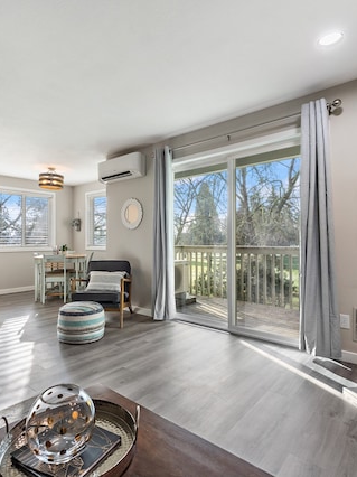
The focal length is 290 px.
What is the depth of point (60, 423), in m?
0.914
